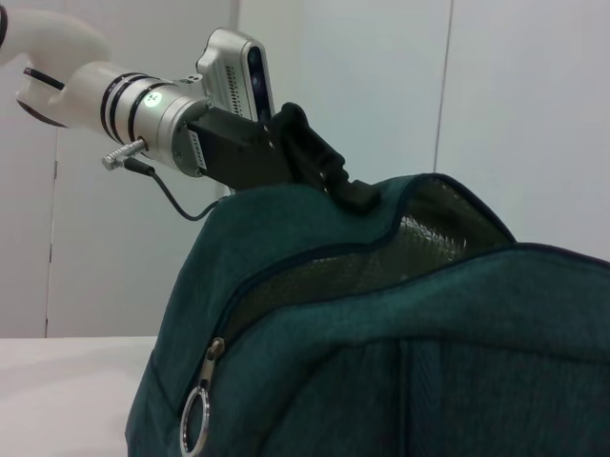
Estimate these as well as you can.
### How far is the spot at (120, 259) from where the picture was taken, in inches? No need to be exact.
About 53 in from the camera.

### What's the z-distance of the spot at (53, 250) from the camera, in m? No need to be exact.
About 1.30 m from the camera.

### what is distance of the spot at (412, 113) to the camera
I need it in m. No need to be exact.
Approximately 0.70 m.

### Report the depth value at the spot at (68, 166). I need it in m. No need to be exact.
The spot at (68, 166) sits about 1.28 m away.

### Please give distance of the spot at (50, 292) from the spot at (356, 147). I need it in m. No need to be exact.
Roughly 0.86 m.

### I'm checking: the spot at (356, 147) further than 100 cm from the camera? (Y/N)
N

